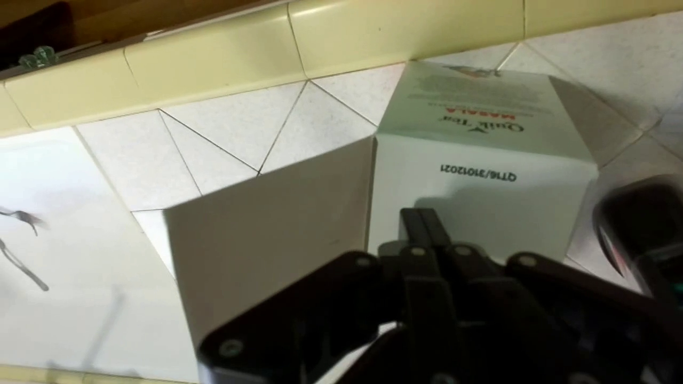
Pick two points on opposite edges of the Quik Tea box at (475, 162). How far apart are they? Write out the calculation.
True size ≈ 9.1 cm
Edge pixels: (376, 154), (597, 172)
Size in pixels = √((597 − 376)² + (172 − 154)²) = 222 px
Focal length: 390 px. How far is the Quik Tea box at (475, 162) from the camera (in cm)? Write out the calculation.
Distance = focal length × true size ÷ size in pixels = 390 × 9.1 ÷ 222 = 16.0 cm
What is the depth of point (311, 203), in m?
0.169
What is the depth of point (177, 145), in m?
0.378
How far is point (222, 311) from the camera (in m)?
0.139
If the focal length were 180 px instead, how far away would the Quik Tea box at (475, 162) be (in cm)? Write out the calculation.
Distance = focal length × true size ÷ size in pixels = 180 × 9.1 ÷ 222 = 7.4 cm
